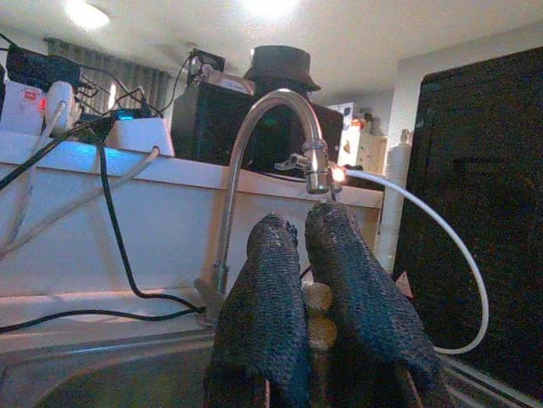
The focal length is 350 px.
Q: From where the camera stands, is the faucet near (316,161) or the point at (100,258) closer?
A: The faucet near (316,161)
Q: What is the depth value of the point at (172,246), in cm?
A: 52.1 cm
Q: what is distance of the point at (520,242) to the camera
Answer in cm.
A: 45.6 cm
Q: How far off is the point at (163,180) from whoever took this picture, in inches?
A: 19.0 in
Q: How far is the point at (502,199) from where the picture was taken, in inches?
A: 18.7 in
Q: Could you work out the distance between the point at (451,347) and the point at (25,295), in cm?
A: 59.7 cm
